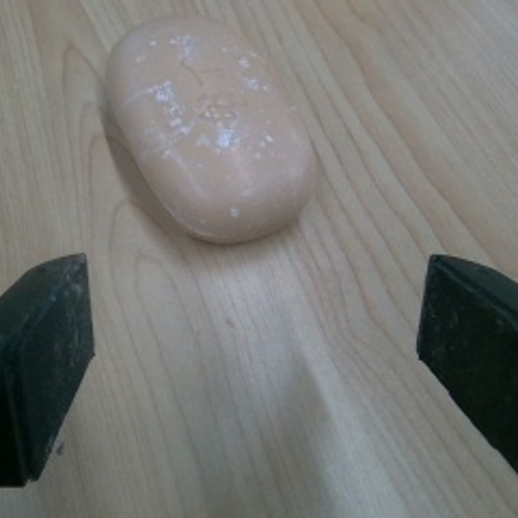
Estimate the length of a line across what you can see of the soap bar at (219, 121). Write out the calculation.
Actual size: about 5.3 cm
Endpoints: (139, 164), (280, 89)
Size in pixels = sqrt((280 - 139)^2 + (164 - 89)^2) = 160 px
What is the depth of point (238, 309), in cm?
14.8
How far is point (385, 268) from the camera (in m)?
0.16
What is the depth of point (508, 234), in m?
0.17
